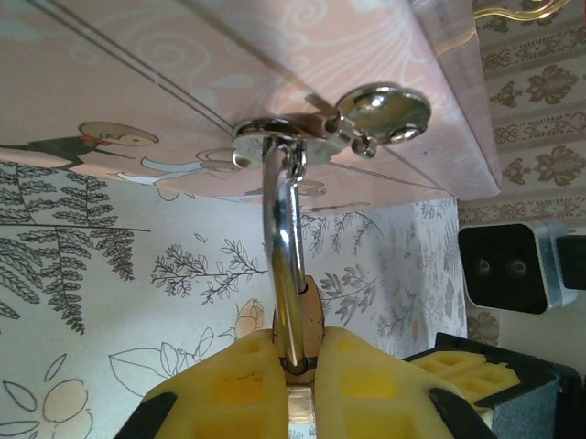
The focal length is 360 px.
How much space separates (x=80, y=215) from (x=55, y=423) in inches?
2.08

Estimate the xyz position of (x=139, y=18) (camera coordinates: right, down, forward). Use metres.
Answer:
(-0.018, -0.024, 0.041)

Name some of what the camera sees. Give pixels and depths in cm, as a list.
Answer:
- shackle (284, 238): 7.2 cm
- hasp (279, 135): 6.6 cm

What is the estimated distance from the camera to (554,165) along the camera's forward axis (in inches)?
23.40

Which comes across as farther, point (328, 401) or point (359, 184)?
point (359, 184)

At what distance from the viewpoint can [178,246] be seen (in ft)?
0.406

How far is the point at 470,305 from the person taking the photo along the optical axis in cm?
64.8

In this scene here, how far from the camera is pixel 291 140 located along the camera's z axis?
6.8 centimetres

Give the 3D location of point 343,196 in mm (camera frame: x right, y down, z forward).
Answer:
(19, -9, 141)

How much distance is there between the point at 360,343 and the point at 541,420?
9.0 centimetres

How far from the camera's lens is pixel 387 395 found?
0.229 ft

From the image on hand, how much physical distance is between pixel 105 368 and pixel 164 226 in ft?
0.149

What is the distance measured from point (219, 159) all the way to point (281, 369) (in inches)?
2.02

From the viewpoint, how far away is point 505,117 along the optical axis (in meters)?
0.637

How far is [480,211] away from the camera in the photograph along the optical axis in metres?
0.650

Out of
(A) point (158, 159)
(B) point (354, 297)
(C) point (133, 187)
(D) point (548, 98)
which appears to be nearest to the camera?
(A) point (158, 159)

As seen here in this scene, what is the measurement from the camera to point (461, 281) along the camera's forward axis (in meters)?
0.600

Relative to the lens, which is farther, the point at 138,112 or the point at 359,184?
the point at 359,184
